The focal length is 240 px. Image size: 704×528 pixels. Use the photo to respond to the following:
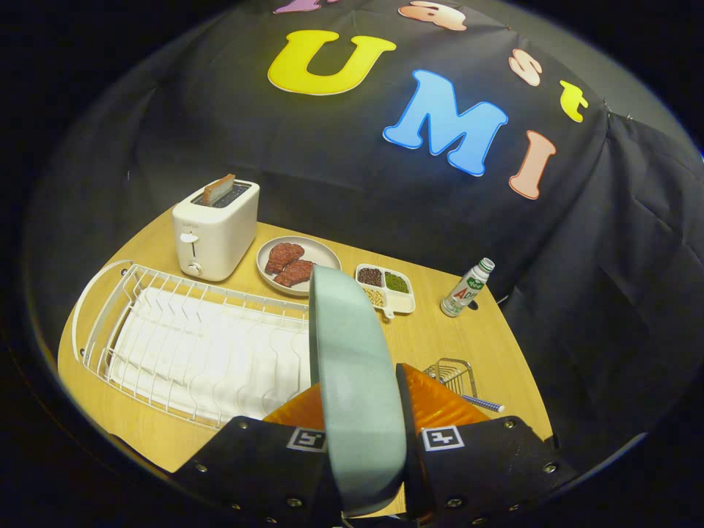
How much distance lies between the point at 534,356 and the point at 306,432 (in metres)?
1.110

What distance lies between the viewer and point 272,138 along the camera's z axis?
531 millimetres

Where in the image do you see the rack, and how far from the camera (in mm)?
[197,345], 324 mm

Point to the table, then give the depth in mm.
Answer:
(433, 338), 517 mm

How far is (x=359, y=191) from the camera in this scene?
2.116 feet

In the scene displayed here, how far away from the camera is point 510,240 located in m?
0.776

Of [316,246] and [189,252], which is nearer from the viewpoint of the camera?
[189,252]

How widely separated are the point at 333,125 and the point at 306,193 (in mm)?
232

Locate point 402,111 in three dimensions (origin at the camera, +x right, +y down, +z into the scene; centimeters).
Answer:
(11.7, -46.6, 50.1)

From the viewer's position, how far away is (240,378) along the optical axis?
306 millimetres

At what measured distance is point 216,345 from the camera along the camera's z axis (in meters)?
0.337

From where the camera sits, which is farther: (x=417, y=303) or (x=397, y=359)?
(x=417, y=303)

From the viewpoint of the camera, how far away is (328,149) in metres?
0.566

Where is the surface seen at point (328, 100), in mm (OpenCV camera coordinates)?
(-78, -483, 476)

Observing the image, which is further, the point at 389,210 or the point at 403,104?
the point at 389,210

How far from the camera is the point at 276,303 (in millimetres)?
386

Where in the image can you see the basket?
(451, 375)

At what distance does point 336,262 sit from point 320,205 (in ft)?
0.656

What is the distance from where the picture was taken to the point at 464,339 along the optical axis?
21.19 inches

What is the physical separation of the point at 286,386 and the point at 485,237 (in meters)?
0.801
